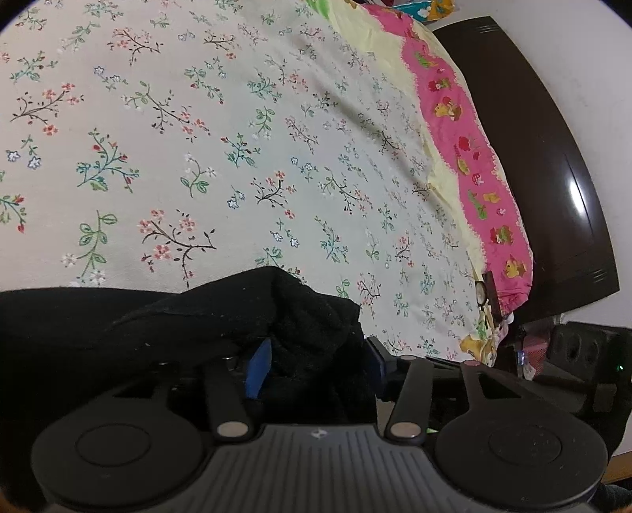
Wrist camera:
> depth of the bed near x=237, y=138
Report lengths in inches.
9.1
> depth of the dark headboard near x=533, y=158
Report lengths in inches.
38.2
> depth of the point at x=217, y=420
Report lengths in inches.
2.4
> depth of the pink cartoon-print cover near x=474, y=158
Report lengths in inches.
33.4
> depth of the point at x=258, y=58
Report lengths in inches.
11.2
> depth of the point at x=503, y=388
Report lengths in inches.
2.8
